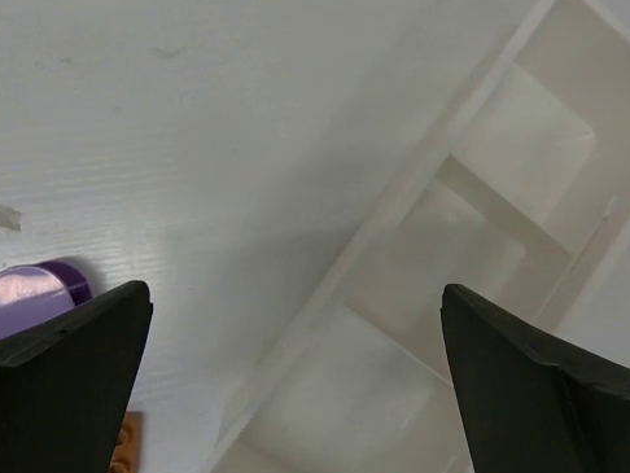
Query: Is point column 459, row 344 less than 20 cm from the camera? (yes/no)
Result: yes
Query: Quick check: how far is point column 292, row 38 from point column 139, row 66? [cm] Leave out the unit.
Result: 7.9
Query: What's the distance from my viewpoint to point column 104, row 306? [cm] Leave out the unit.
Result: 12.0
